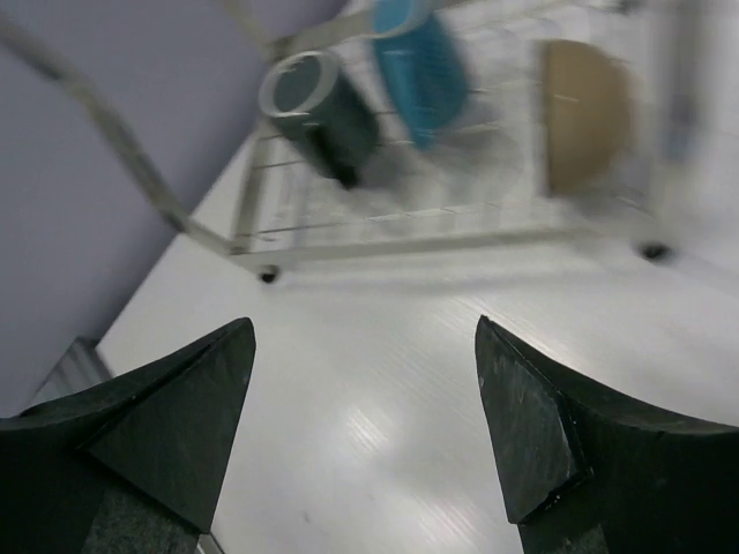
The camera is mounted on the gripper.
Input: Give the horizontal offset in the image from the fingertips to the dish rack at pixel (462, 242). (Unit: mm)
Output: 77 millimeters right
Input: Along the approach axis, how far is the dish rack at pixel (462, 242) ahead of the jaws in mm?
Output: 194 millimeters
